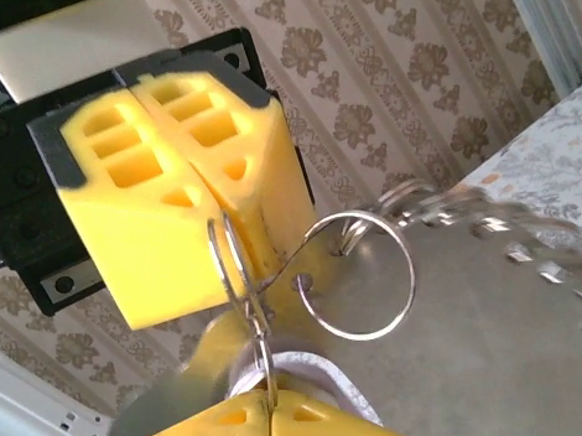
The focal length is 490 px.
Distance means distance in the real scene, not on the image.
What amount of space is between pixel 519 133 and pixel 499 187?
0.644 feet

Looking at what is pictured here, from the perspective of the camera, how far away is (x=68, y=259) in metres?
0.151

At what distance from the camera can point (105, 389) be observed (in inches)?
30.86

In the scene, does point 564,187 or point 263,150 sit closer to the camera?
point 263,150

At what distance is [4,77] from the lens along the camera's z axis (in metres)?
0.132

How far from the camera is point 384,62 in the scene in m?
0.731

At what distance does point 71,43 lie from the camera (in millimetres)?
134

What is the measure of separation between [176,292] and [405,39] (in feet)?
2.363

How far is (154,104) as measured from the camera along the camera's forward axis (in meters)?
0.112

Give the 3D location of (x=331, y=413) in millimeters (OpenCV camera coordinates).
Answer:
(7, 32, 79)

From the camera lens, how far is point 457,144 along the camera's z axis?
798 mm

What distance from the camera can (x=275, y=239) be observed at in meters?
0.090

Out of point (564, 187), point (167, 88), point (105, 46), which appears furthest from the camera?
point (564, 187)

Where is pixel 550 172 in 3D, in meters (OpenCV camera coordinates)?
(0.329, -0.057, 0.632)

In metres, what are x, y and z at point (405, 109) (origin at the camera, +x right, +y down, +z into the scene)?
(0.176, -0.166, 0.760)

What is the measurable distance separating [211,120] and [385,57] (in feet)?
2.227

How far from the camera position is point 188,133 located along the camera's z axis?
10.1 centimetres

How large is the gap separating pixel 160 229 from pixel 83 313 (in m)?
0.734

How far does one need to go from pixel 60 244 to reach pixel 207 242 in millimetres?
82

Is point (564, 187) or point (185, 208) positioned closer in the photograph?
point (185, 208)

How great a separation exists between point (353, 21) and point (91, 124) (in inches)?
26.02

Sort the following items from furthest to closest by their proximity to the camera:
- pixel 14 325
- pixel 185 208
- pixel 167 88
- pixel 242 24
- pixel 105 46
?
pixel 14 325 → pixel 242 24 → pixel 105 46 → pixel 167 88 → pixel 185 208

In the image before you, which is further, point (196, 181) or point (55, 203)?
point (55, 203)
